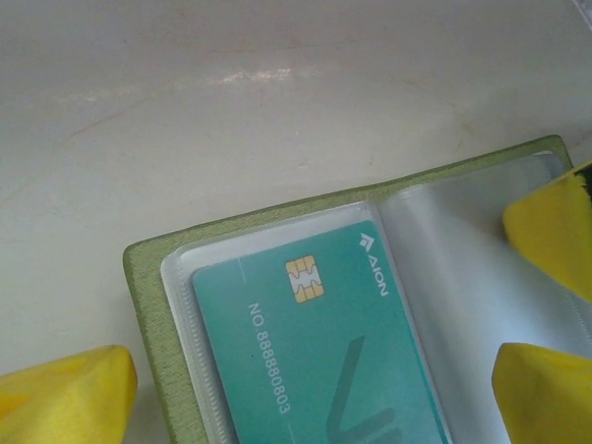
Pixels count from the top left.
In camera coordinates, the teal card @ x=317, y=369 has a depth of 105 mm.
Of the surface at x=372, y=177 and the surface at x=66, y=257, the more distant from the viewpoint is the surface at x=372, y=177.
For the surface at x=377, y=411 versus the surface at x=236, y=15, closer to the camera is the surface at x=377, y=411.
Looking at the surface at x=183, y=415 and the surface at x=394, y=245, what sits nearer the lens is the surface at x=183, y=415.
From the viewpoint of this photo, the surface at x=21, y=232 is 115 mm away.
